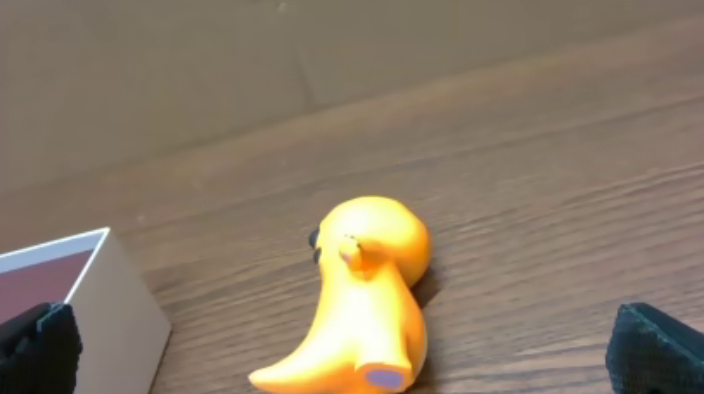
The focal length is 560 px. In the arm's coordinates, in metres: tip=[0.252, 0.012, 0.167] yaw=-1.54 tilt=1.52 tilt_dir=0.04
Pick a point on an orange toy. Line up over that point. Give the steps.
Orange toy: at (353, 365)
Where the gripper would land: below the picture
Offset right in the picture ≈ -0.035 m
Offset up in the picture ≈ 0.110 m
Picture right, in the arm's axes = (cos(yaw), sin(yaw)) = (cos(-1.54), sin(-1.54)) = (0.031, -1.000)
Picture up, in the arm's axes = (-sin(yaw), cos(yaw)) = (1.000, 0.031)
Move = offset right · picture right + offset up · picture up = -0.035 · (0.031, -1.000) + 0.110 · (1.000, 0.031) = (0.109, 0.038) m
Goal = tip + move = (0.252, 0.012) + (0.109, 0.038) = (0.361, 0.050) m
Length of the move = √(0.109² + 0.038²) = 0.115 m
Lined up to begin with (within 0.02 m)? 0.115 ≥ 0.02, so no
